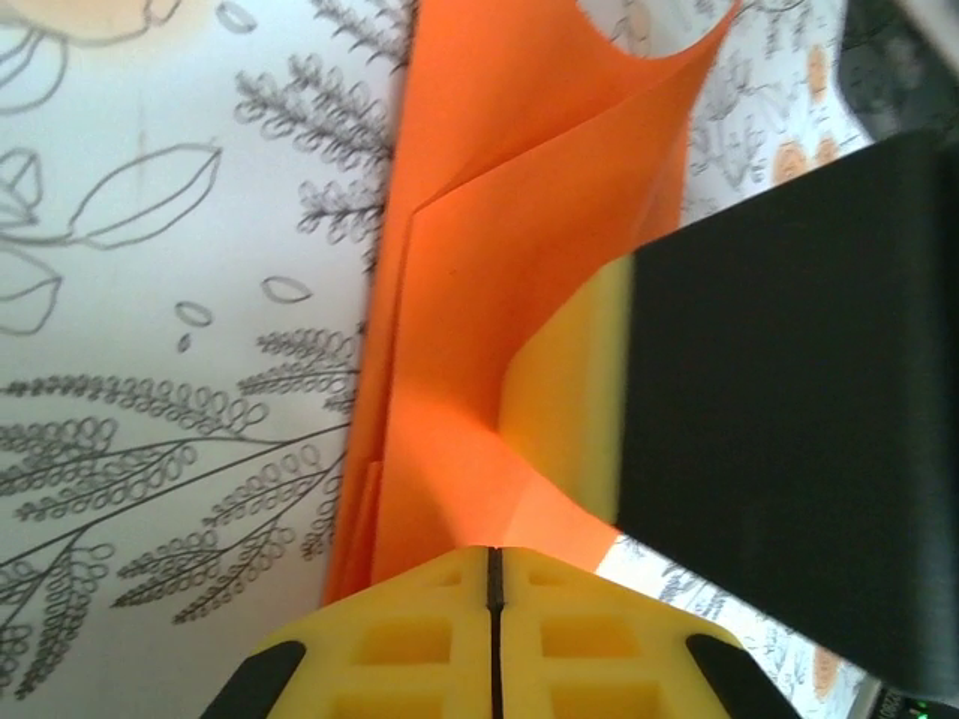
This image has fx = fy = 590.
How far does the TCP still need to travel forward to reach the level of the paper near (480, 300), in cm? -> 3.3 centimeters.
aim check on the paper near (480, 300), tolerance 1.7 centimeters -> No.
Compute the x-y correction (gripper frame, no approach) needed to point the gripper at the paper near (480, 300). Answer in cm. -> Left: 0.3 centimeters; up: 3.5 centimeters.
